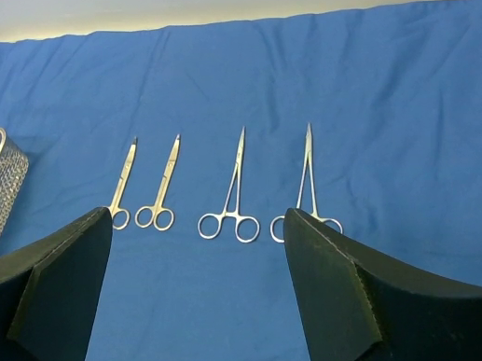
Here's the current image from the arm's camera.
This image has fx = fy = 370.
I'm aiming for the instrument at pixel (225,214): left or right from here? right
Left or right of the claw is the blue cloth at pixel (392,83)? right
How much farther forward along the approach axis is the blue cloth at pixel (392,83) than the fingertips? [inches] 11.5
